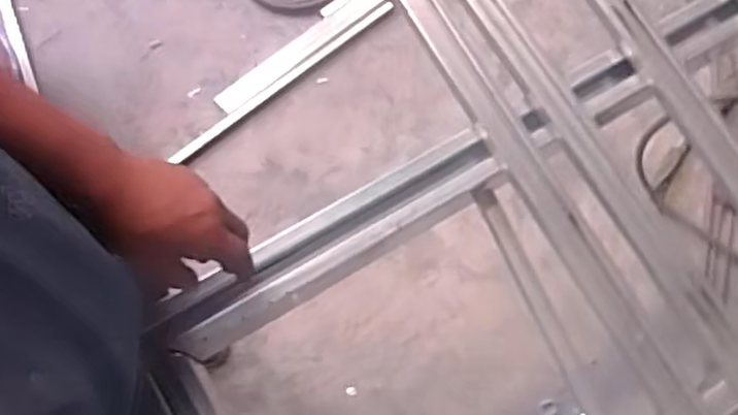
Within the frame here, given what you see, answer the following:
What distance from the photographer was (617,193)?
31.48 inches

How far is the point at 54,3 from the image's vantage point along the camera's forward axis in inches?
68.33

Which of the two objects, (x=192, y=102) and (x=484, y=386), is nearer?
(x=484, y=386)

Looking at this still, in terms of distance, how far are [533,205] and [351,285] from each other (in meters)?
0.843

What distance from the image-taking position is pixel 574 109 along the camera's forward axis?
2.649ft

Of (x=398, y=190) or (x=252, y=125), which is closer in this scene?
(x=398, y=190)

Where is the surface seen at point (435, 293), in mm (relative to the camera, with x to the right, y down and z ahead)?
(140, 181, 1559)

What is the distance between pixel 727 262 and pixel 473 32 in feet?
3.542

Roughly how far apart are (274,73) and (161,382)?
1099 mm

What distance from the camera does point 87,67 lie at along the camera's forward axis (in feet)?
5.504

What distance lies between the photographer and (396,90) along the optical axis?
1707 millimetres

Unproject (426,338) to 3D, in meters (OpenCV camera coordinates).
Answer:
(0.118, 0.270, 1.532)

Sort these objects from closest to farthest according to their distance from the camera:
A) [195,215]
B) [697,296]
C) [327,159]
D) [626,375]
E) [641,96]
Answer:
[195,215]
[697,296]
[641,96]
[626,375]
[327,159]

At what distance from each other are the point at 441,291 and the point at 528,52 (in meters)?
0.818

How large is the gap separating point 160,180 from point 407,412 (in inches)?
40.83

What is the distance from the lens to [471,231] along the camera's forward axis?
1615mm

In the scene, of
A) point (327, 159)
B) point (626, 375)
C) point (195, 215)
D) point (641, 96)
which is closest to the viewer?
point (195, 215)

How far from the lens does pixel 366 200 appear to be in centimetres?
76.7

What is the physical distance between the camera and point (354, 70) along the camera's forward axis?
67.59 inches

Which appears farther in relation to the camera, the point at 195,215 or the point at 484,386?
the point at 484,386

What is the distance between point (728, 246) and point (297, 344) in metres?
0.981

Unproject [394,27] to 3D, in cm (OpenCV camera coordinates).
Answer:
(5.8, -41.5, 171.0)

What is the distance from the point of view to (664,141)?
5.605 feet
